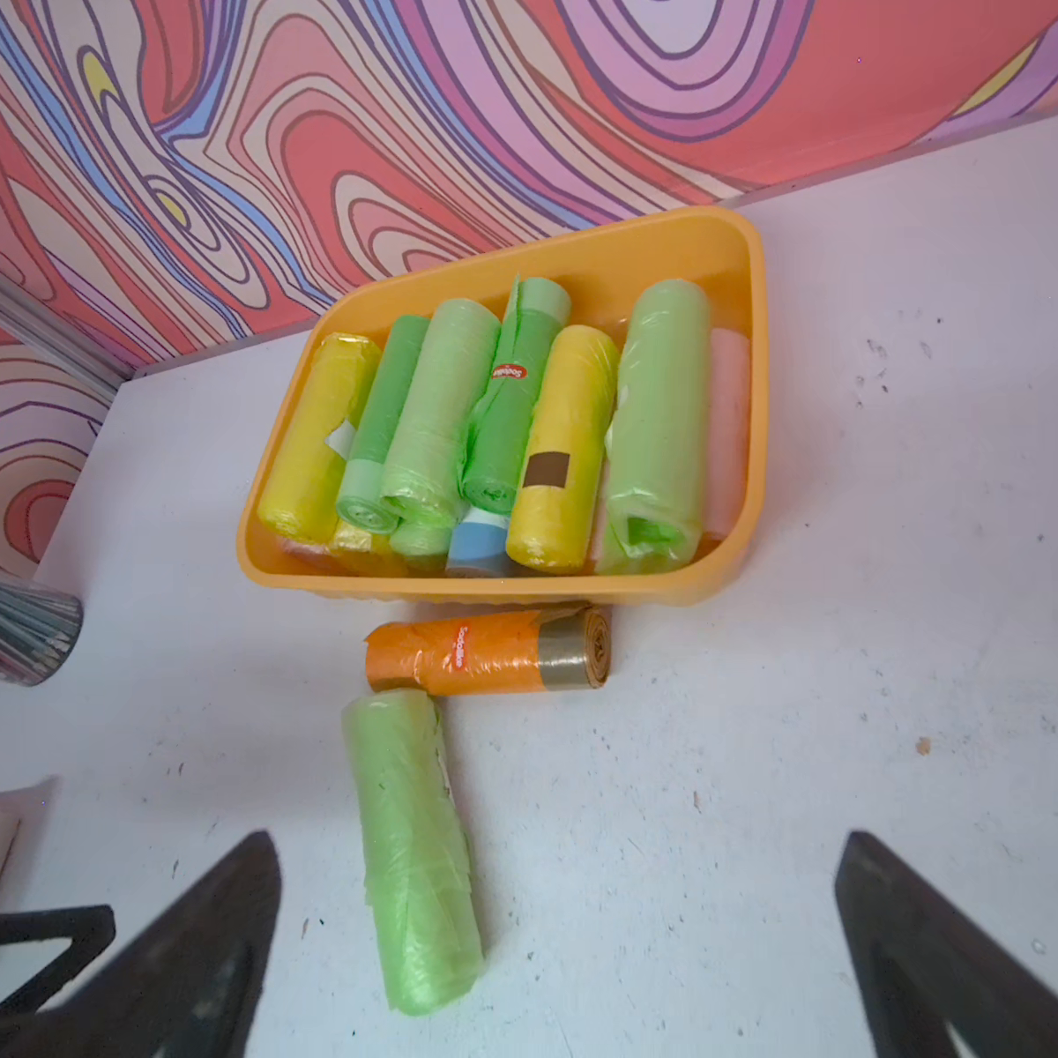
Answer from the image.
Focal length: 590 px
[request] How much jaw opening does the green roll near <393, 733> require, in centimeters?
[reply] 5.2 cm
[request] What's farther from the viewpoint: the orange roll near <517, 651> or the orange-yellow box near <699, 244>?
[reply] the orange-yellow box
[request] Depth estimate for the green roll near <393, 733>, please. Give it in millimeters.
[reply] 335 mm
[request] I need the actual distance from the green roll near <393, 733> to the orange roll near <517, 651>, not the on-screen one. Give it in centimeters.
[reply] 8.1 cm
